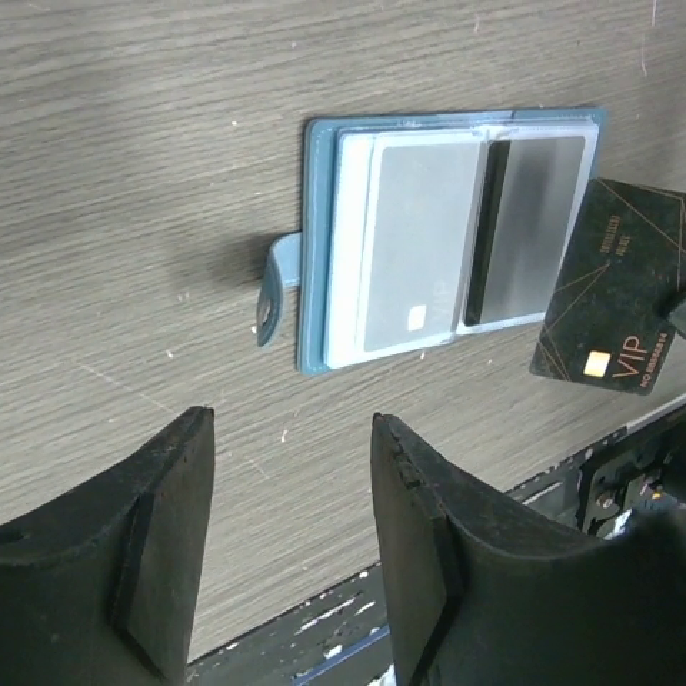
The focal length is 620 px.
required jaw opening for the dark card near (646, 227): 4.5cm
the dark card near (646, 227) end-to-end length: 8.3cm
